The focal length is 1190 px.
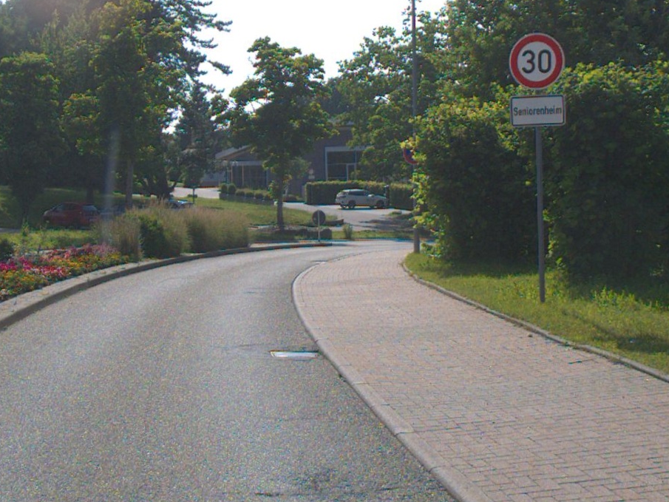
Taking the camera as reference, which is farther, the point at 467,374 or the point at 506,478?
the point at 467,374

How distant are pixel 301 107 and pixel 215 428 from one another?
167 ft

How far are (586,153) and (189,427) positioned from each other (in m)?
9.81

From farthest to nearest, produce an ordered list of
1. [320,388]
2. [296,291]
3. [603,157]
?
[296,291] → [603,157] → [320,388]

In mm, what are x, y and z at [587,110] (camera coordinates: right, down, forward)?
(3346, -1777, 15977)

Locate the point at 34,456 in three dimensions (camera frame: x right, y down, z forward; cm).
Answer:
(-179, 117, 708)

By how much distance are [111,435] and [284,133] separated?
175 ft

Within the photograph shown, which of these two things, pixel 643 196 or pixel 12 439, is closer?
pixel 12 439

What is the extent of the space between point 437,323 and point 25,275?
7.73 metres

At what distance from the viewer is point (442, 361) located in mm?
11089

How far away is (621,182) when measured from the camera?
53.9 ft

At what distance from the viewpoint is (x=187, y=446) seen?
7447 mm

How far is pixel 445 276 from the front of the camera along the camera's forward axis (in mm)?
20331

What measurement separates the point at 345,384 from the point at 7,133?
194ft

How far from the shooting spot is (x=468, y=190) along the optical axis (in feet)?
73.5

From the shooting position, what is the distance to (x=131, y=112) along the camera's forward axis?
44.6 m

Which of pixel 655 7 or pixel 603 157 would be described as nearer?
pixel 603 157

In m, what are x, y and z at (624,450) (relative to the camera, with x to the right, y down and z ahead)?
(1.61, 1.06, 6.84)

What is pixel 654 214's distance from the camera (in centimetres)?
1715

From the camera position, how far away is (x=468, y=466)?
6915 mm

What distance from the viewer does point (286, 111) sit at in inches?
2298

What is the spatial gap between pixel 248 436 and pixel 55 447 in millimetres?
1241

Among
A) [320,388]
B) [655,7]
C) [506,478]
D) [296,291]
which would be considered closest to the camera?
[506,478]
